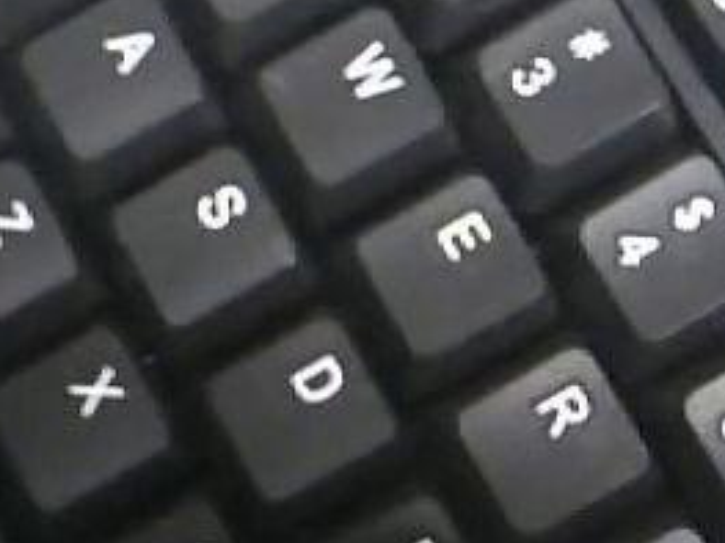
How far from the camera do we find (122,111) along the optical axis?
0.14 metres

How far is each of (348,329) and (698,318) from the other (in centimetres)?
3.3

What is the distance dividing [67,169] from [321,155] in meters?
0.03

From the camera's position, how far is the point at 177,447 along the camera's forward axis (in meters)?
0.13

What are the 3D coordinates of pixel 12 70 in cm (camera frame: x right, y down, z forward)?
(-3.4, -2.0, 13.8)

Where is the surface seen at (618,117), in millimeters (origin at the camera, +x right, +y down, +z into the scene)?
(24, -14, 128)

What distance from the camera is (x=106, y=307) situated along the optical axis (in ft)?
0.44

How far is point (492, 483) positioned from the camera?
12.4 cm

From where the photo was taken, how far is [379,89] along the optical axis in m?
0.13

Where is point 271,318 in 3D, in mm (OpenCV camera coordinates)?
(-9, 5, 131)

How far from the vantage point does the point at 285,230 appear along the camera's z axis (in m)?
0.13

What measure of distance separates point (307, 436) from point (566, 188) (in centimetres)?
3.4

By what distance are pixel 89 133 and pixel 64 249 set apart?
1.2cm

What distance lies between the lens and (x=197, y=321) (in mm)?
130

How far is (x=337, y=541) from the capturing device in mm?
125

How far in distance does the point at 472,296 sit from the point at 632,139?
0.02m

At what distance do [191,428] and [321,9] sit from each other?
43mm

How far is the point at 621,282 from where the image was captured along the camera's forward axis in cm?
12.6
